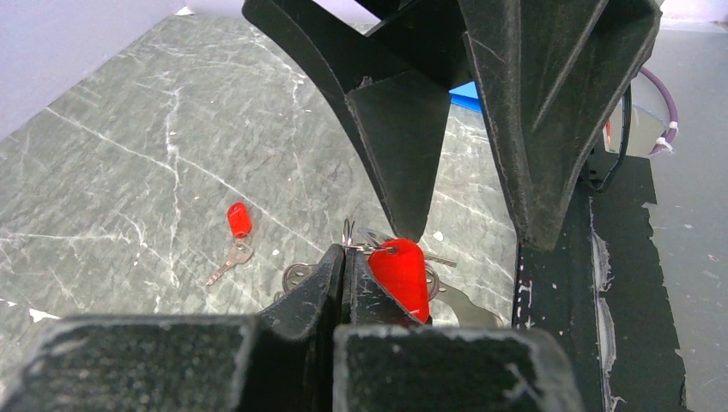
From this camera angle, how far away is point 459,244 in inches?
13.92

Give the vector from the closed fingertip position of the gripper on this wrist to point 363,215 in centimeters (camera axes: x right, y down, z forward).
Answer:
(0.7, -1.0, 23.6)

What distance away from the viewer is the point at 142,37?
2.322ft

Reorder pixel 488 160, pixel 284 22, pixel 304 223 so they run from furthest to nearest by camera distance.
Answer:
pixel 488 160 > pixel 304 223 > pixel 284 22

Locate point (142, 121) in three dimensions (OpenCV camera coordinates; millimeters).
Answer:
(-317, -125, 530)

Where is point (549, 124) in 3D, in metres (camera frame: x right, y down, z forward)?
(0.054, -0.024, 0.107)

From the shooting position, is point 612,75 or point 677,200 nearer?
point 612,75

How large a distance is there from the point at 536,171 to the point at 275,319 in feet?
0.261

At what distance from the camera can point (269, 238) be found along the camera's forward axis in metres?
0.378

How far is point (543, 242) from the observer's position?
10.8 cm

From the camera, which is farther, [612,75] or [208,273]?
[208,273]

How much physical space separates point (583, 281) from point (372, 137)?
264 millimetres

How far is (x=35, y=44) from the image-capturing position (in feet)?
1.828

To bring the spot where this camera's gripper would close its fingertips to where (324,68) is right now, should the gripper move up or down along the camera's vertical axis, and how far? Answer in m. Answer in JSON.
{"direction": "up", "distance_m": 0.073}

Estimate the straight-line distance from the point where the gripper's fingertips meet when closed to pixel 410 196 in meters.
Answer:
0.037

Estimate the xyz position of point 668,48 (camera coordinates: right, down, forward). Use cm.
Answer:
(43.2, -22.6, 51.9)

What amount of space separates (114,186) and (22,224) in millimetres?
103

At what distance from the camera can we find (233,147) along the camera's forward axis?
475 mm

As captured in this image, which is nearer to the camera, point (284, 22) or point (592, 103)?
point (592, 103)

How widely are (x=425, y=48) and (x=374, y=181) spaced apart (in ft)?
0.200

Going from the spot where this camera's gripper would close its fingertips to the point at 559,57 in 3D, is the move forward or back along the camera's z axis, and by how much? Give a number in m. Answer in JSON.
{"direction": "back", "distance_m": 0.045}

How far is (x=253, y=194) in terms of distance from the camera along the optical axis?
1.374 feet

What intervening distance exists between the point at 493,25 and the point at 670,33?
655mm

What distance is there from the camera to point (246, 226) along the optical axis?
0.382 meters

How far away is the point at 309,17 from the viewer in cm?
14.1

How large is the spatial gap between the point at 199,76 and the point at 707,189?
0.676 metres

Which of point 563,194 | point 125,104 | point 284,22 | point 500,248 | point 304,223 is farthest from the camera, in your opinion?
point 125,104
